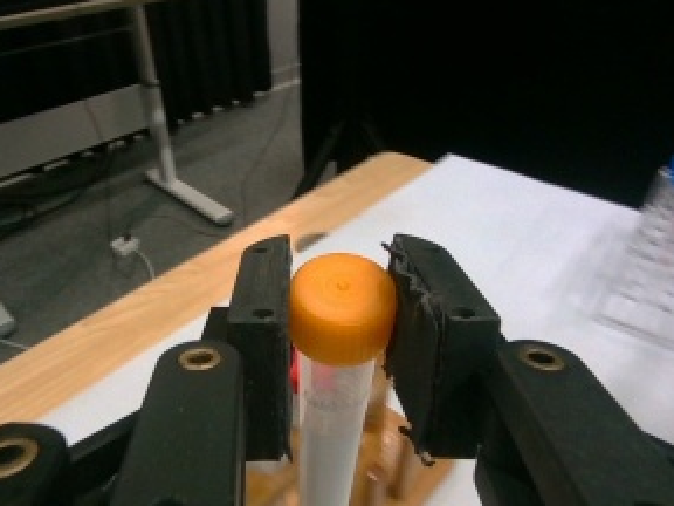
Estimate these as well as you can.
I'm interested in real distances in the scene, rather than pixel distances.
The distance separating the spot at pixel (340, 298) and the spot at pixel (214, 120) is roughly 252.3 centimetres.
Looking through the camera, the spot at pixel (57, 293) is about 138.7 centimetres away.
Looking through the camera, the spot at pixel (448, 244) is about 51.8 centimetres away.
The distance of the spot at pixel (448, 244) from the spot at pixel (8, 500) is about 49.3 centimetres.
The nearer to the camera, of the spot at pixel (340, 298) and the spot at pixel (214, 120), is the spot at pixel (340, 298).
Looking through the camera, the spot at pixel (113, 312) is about 45.4 centimetres away.
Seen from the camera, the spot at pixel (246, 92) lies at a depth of 257.3 centimetres.
